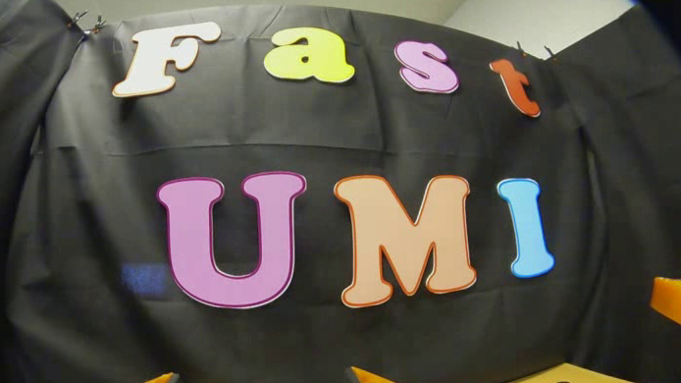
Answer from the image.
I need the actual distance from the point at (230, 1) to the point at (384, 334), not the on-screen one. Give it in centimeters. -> 129.1 centimeters
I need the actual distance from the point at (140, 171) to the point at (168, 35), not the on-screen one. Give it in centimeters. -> 53.8 centimeters
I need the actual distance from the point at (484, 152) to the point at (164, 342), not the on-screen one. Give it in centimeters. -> 97.6 centimeters
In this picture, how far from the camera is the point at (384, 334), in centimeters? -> 61.3 centimeters
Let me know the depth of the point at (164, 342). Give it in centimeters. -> 52.0 centimeters
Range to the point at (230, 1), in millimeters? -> 925 millimeters
